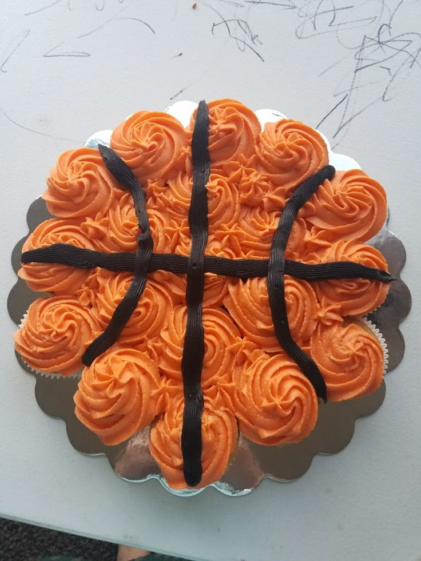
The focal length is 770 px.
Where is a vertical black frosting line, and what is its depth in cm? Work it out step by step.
Position in the image: (195, 303)
Endpoints: (190, 484), (201, 103)
Span in pixels = √((201 - 190)² + (484 - 103)²) = 381 px
True span ≈ 29.6 cm
Distance = focal length × true span / span in pixels = 770 × 29.6 / 381 = 59.8 cm
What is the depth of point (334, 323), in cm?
59.9
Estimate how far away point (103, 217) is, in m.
0.630
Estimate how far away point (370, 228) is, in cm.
61.9
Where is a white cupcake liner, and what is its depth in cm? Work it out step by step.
Position in the image: (44, 373)
Endpoints: (18, 325), (76, 379)
Span in pixels = √((76 - 18)² + (379 - 325)²) = 79 px
True span ≈ 6.6 cm
Distance = focal length × true span / span in pixels = 770 × 6.6 / 79 = 64.3 cm
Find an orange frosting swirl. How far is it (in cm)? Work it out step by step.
Position in the image: (273, 399)
Endpoints: (246, 343), (295, 441)
Span in pixels = √((295 - 246)² + (441 - 343)²) = 110 px
True span ≈ 8.3 cm
Distance = focal length × true span / span in pixels = 770 × 8.3 / 110 = 58.1 cm
